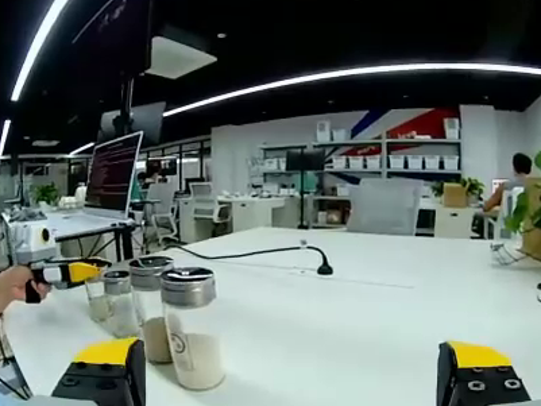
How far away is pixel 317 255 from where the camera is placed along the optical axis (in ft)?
2.669

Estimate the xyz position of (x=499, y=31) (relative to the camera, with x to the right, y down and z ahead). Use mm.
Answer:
(2508, -2007, 1971)

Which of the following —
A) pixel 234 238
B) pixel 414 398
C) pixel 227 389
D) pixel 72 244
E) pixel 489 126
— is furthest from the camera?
pixel 489 126

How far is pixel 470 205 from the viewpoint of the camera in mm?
2439

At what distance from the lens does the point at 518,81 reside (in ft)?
9.798

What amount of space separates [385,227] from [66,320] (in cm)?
155.1

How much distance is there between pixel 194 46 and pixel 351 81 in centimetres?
277.5

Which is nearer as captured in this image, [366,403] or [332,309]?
[366,403]

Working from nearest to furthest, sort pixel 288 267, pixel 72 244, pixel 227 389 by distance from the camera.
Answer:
pixel 227 389, pixel 288 267, pixel 72 244

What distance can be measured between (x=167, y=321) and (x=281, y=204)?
392.6 centimetres

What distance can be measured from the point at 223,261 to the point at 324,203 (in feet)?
15.778

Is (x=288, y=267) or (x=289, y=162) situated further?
(x=289, y=162)

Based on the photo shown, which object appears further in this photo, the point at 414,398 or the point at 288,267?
the point at 288,267

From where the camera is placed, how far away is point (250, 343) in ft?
1.115

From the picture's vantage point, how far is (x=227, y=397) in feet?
0.756

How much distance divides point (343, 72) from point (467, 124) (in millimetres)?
2580

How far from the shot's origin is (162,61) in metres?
2.970

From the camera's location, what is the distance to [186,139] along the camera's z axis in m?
6.106

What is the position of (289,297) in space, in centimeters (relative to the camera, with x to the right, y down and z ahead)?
(3.3, 17.3, 50.2)

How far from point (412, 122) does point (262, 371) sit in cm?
525.9

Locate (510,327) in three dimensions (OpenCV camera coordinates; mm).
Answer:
(354, 182, 279)

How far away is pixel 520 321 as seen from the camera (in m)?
0.285

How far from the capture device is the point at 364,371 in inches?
10.32
